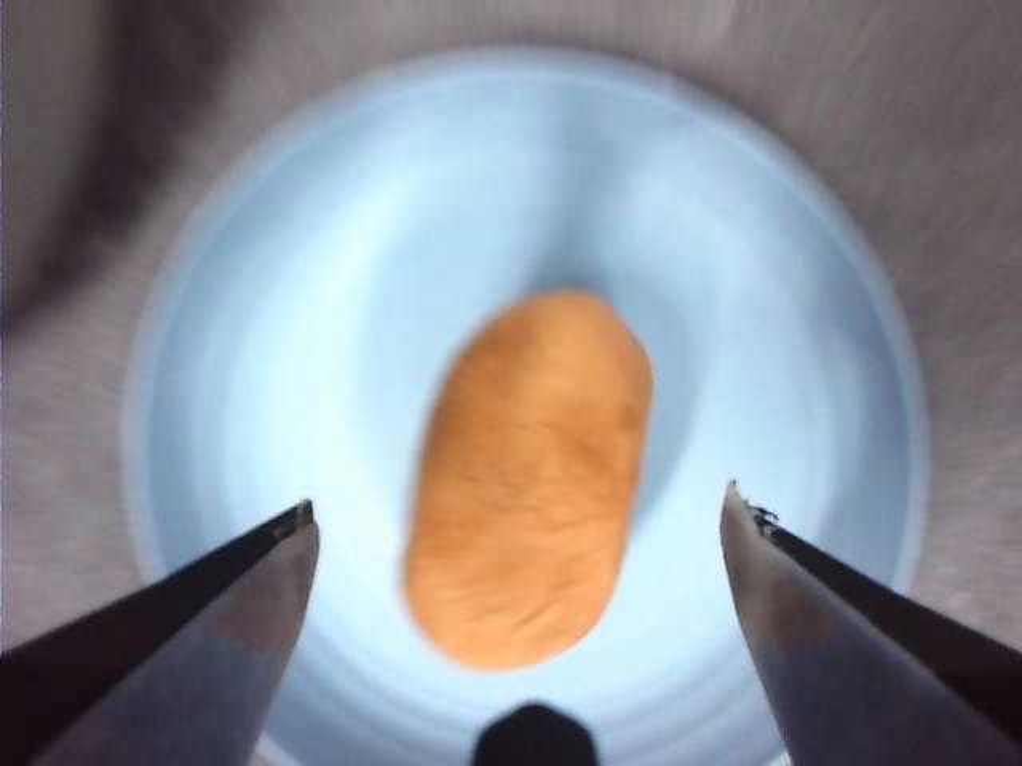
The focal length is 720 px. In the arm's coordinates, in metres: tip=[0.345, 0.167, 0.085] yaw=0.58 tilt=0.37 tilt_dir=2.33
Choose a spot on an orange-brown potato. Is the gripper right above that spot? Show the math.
Orange-brown potato: pixel (530, 476)
Spot straight below the gripper: (527, 504)
Offset right in the image ≈ 0.000 m
Offset up in the image ≈ 0.006 m
Image right, in the arm's axes = (cos(yaw), sin(yaw)) = (cos(0.58), sin(0.58)) = (0.836, 0.548)
Image up, in the arm's axes = (-sin(yaw), cos(yaw)) = (-0.548, 0.836)
Move = offset right × image right + offset up × image up = 0.000 × (0.836, 0.548) + 0.006 × (-0.548, 0.836) = (-0.003, 0.005) m
New position = tip + move = (0.345, 0.167) + (-0.003, 0.005) = (0.342, 0.172) m
Distance to move = √((-0.003)² + 0.005²) = 0.006 m
Lined up (within 0.02 m)? 0.006 < 0.02, so yes
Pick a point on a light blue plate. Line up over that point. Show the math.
Light blue plate: pixel (320, 240)
Spot straight below the gripper: (527, 504)
Offset right in the image ≈ -0.059 m
Offset up in the image ≈ 0.063 m
Image right, in the arm's axes = (cos(yaw), sin(yaw)) = (cos(0.58), sin(0.58)) = (0.836, 0.548)
Image up, in the arm's axes = (-sin(yaw), cos(yaw)) = (-0.548, 0.836)
Move = offset right × image right + offset up × image up = -0.059 × (0.836, 0.548) + 0.063 × (-0.548, 0.836) = (-0.084, 0.020) m
New position = tip + move = (0.345, 0.167) + (-0.084, 0.020) = (0.261, 0.187) m
Distance to move = √((-0.084)² + 0.020²) = 0.086 m
Lined up already (within 0.02 m)? 0.086 ≥ 0.02, so no
